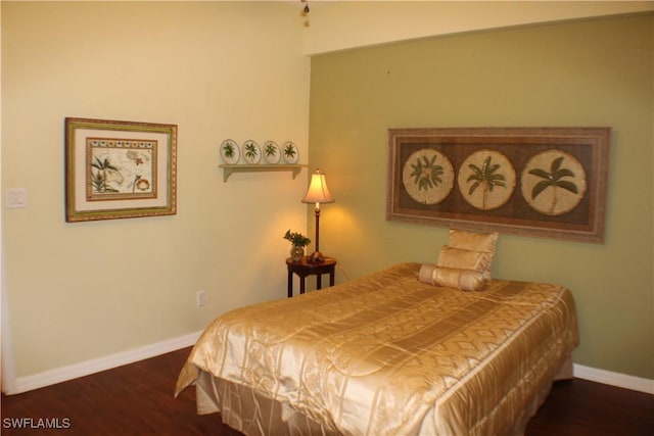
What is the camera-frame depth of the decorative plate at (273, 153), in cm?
455.9
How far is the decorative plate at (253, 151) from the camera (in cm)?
438.7
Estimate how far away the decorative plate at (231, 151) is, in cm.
421.9
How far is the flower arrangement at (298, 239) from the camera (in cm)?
448.4
